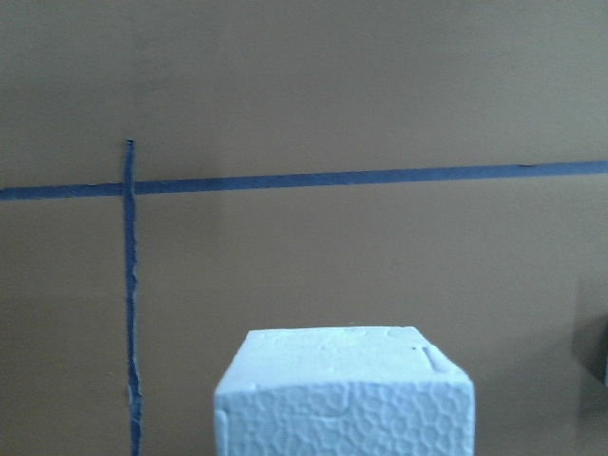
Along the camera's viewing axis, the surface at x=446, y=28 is 332mm out.
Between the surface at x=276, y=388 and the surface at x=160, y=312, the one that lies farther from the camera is the surface at x=160, y=312.
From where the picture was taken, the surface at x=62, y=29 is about 336mm away.
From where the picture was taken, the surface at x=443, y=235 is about 337mm away.
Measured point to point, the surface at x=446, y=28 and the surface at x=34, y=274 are 366mm apart.
